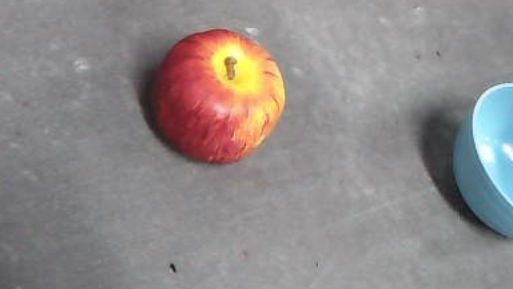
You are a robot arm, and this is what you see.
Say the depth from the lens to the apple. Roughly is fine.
34 cm
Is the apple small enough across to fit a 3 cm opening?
no
